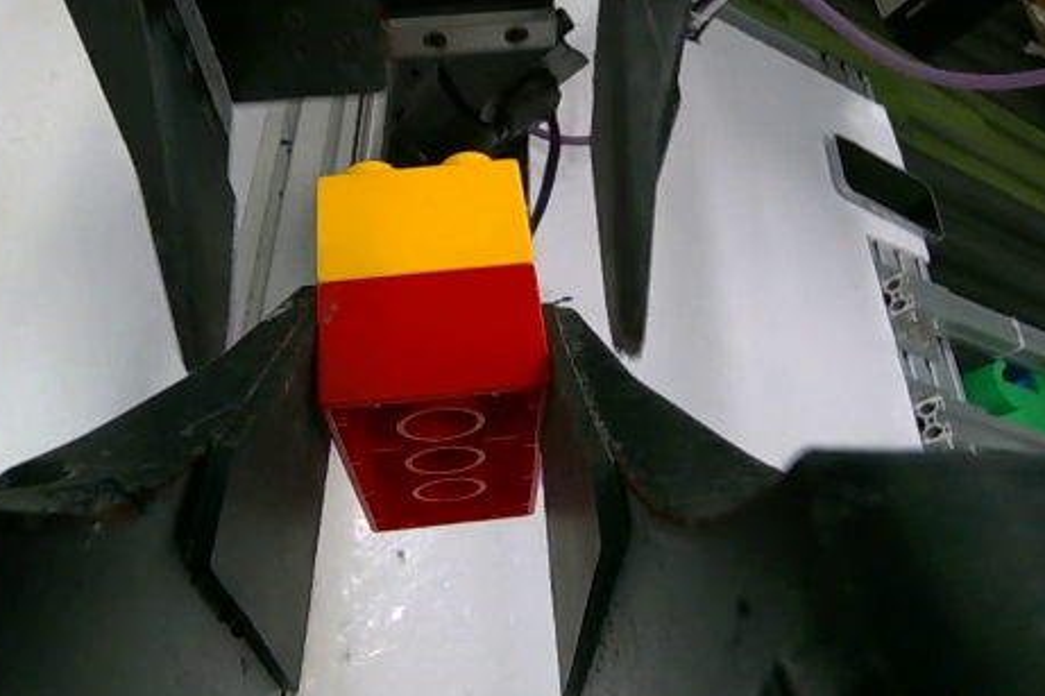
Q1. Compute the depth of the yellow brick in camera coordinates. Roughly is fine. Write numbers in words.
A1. One hundred thirty-four millimetres.

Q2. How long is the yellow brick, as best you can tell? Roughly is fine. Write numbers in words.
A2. Thirty-one millimetres.

